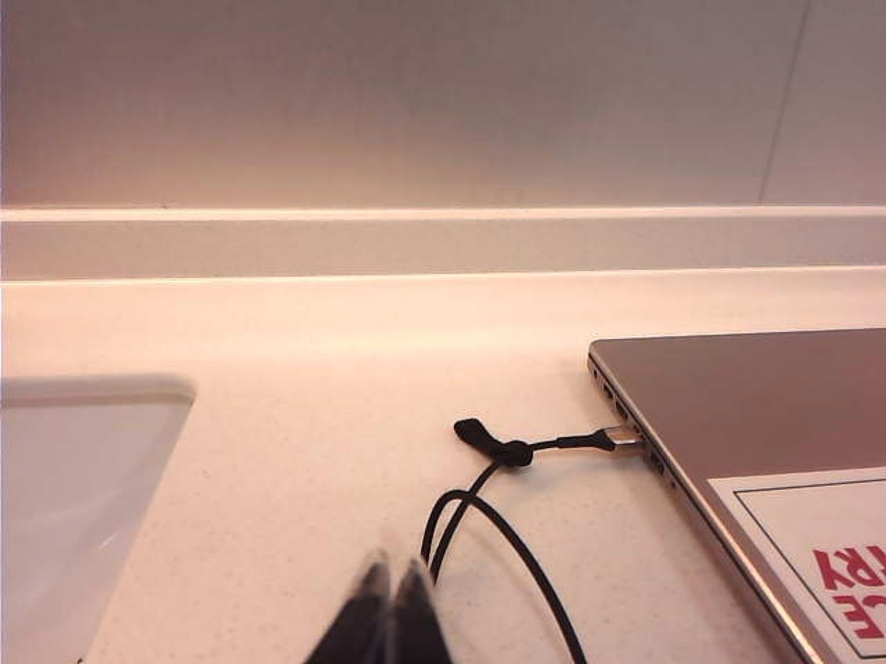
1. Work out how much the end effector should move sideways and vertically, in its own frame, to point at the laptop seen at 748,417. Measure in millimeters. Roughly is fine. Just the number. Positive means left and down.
(-150, 105)
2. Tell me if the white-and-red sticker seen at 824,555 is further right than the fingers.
Yep.
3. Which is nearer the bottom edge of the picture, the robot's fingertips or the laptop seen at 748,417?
The robot's fingertips.
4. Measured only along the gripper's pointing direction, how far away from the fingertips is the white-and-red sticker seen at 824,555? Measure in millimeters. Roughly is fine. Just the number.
97
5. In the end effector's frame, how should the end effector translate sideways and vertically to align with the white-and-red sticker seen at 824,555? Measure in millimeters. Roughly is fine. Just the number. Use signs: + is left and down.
(-141, 101)
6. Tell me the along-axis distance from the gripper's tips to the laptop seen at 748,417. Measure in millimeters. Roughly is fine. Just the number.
186
